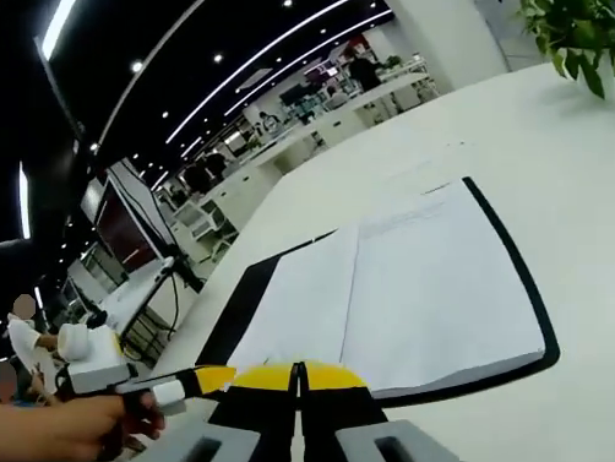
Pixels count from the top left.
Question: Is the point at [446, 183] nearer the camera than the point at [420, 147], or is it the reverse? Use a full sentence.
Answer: Of the point at [420, 147] and the point at [446, 183], the one nearer the lens is the point at [446, 183].

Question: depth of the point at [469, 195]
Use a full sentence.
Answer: The point at [469, 195] is at a depth of 312 mm.

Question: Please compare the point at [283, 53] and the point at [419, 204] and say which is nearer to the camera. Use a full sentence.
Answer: Of the point at [283, 53] and the point at [419, 204], the one in front from the camera's view is the point at [419, 204].

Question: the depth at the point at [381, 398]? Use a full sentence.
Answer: The estimated depth of the point at [381, 398] from the camera is 181 mm.

